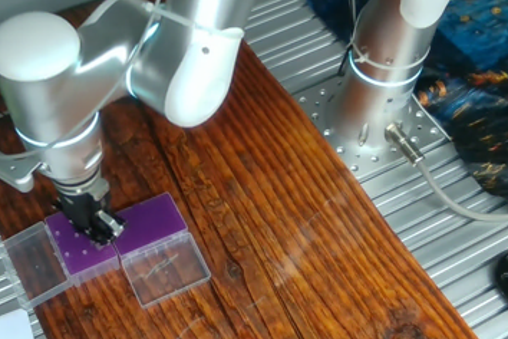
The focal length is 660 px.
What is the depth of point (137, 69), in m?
0.73
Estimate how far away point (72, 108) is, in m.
0.74
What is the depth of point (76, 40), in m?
0.69
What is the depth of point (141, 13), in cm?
74.3
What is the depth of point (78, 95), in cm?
73.0
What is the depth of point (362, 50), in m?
1.08
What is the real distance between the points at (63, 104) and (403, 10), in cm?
53.2
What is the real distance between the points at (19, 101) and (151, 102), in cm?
14.2
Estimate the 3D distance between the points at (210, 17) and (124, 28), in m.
0.10
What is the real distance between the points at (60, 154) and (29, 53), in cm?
16.6
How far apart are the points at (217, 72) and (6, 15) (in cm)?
22.3
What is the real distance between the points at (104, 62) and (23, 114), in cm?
10.6
